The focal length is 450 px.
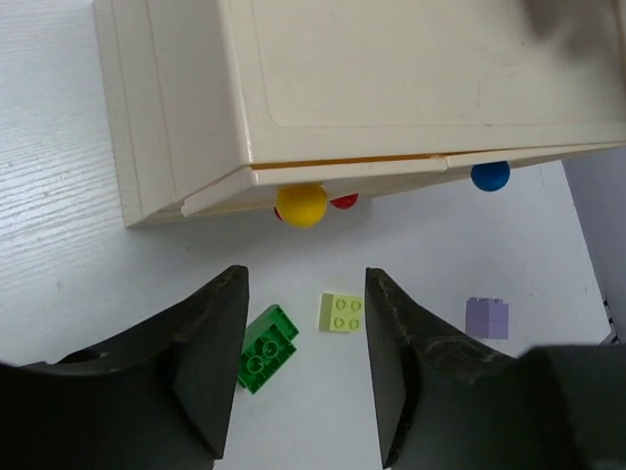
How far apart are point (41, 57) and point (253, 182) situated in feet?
0.901

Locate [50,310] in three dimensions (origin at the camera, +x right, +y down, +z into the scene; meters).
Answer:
(-0.176, 0.051, 0.300)

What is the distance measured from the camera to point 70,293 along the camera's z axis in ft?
1.004

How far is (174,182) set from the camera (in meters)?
0.182

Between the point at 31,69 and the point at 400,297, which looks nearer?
the point at 400,297

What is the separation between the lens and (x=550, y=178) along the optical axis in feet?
1.927

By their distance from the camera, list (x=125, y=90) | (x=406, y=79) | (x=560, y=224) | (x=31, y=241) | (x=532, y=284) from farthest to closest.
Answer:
(x=560, y=224) > (x=532, y=284) > (x=31, y=241) > (x=125, y=90) > (x=406, y=79)

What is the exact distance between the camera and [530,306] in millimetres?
548

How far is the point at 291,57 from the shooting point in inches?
5.03

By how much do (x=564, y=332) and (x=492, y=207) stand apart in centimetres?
20.7

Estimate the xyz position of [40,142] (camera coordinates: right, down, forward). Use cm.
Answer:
(-18.6, -6.3, 30.2)

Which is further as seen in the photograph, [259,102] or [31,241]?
[31,241]

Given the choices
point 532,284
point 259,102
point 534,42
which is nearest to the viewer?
point 259,102

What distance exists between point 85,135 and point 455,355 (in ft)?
1.042

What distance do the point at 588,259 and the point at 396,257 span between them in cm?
35.1

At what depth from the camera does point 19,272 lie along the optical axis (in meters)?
0.292

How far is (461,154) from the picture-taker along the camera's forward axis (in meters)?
0.163

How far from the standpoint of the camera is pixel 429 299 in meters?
0.467

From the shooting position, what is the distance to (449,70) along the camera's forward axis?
161 mm

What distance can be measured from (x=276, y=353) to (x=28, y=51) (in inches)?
10.92

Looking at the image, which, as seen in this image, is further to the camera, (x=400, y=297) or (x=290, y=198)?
(x=290, y=198)

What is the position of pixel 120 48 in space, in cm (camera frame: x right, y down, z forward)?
(-10.8, -10.5, 24.8)

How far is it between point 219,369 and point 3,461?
7.0 centimetres
